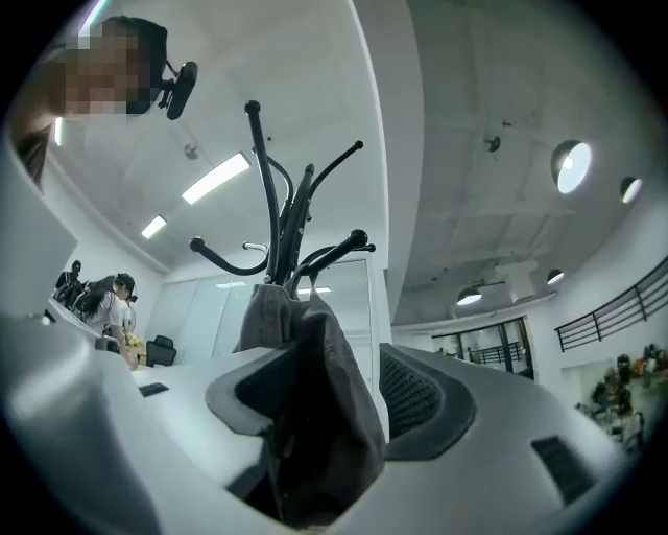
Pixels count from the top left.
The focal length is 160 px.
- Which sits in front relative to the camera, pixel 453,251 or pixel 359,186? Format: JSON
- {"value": "pixel 359,186"}
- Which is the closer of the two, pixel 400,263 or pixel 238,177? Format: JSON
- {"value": "pixel 400,263"}
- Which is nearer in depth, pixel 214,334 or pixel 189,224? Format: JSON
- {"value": "pixel 214,334"}
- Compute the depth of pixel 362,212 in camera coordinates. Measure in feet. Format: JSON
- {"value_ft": 7.2}
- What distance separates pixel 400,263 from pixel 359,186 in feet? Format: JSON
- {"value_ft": 4.0}
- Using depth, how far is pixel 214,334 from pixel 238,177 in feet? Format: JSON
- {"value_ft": 7.5}
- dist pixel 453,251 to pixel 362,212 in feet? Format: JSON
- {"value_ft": 7.5}
